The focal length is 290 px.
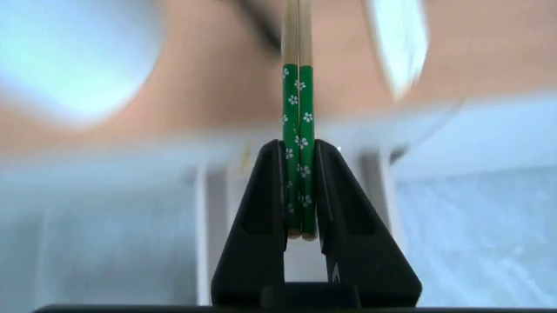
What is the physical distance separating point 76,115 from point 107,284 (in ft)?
3.239

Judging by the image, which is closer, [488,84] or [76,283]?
[488,84]

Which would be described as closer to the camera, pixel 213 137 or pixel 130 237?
pixel 213 137

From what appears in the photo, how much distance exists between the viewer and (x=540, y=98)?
22.1cm

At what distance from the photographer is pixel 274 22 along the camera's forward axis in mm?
273

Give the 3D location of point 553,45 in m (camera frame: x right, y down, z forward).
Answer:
(0.224, -0.089, 0.228)

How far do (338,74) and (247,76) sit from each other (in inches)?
3.18

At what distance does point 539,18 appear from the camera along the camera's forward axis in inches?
9.25

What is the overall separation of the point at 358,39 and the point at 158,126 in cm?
19.6

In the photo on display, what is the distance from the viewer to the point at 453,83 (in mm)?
229

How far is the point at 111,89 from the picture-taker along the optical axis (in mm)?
269

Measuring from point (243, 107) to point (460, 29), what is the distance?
199 millimetres

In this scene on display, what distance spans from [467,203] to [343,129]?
813 millimetres

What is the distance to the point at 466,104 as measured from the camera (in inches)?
8.83

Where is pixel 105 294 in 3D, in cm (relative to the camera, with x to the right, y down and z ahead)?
(-61.0, 49.5, 100.3)

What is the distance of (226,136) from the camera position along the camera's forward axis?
0.247 meters

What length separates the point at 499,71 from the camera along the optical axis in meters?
0.227

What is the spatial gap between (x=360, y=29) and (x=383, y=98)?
7.2 centimetres

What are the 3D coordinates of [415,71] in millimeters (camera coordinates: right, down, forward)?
(116, -71, 236)

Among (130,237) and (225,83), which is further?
(130,237)

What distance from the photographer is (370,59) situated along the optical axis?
246mm
